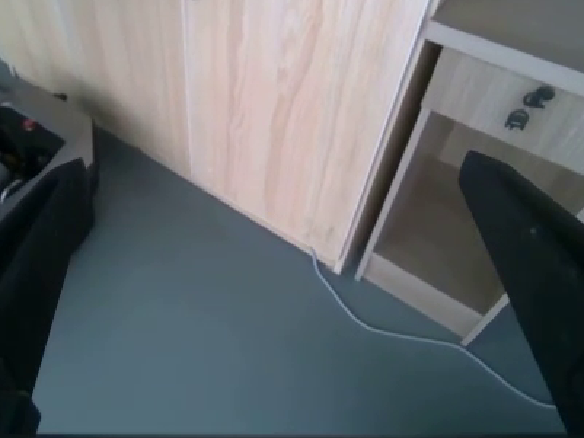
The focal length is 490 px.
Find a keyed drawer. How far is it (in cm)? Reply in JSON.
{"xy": [568, 130], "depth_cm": 63.2}
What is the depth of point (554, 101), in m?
0.620
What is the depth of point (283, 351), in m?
1.019
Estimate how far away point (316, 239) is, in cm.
106.3
